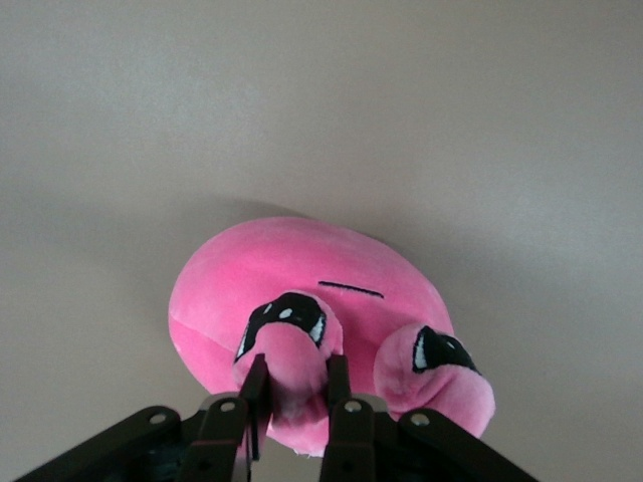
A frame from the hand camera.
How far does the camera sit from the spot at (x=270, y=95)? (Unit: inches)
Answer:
11.7
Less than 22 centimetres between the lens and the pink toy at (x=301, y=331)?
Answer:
yes
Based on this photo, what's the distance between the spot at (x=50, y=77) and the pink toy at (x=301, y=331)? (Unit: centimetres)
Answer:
28.1
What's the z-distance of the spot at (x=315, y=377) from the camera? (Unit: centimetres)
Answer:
14.4
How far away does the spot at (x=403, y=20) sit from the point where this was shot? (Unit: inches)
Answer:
11.5
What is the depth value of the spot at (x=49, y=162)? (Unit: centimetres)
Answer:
29.7
